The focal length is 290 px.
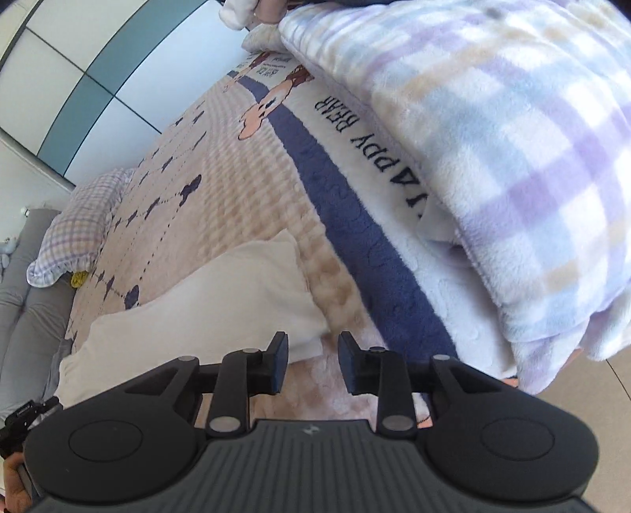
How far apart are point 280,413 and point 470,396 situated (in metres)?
0.137

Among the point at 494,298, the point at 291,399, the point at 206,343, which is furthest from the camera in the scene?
the point at 206,343

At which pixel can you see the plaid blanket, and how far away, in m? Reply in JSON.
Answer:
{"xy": [512, 158], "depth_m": 0.081}

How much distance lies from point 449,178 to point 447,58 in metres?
0.069

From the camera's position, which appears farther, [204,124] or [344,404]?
[204,124]

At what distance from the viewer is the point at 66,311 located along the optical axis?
892 millimetres

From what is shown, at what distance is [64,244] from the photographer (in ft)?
2.822

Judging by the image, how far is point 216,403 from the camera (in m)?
0.064

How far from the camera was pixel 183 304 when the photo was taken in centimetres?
28.4

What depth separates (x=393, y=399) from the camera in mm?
66

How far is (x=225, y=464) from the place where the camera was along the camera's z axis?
1.72 inches

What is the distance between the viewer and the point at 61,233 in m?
0.864

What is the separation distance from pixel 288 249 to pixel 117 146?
2095 millimetres

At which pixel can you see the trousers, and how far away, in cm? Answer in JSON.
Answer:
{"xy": [204, 304], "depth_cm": 25.7}

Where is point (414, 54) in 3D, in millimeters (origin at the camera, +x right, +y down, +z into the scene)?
(53, -110, 115)

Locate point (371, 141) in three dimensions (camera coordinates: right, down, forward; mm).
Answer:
(50, -104, 223)

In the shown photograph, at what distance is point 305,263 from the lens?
209 mm

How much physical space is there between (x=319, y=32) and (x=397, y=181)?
165 mm

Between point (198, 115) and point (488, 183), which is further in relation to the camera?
point (198, 115)
